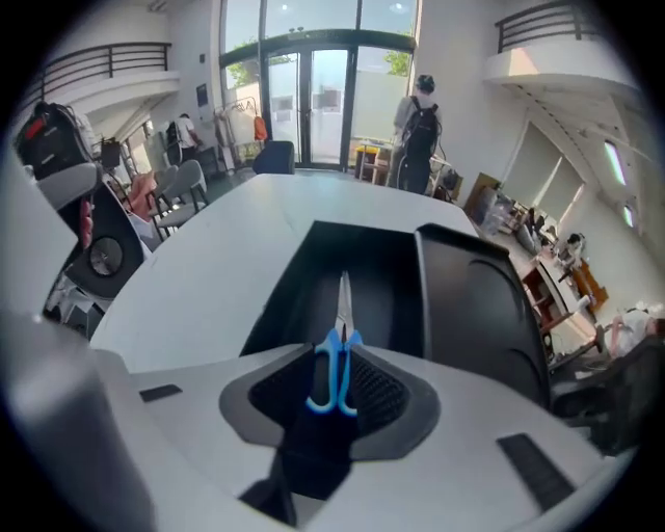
Question: Does the box lid at <473, 302> appear deeper in the image than the point at <333, 190>? Reply YES or NO.
Answer: NO

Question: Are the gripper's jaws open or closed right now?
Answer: The jaws look partly open, with a gap between the two fingertips.

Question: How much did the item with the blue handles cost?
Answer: Can't tell from the photo.

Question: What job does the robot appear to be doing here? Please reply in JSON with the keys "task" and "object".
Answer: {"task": "picking up or placing an object at a black box", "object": "scissors"}

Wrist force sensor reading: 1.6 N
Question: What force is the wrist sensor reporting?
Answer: The wrist sensor is reporting a force of 1.6 N.

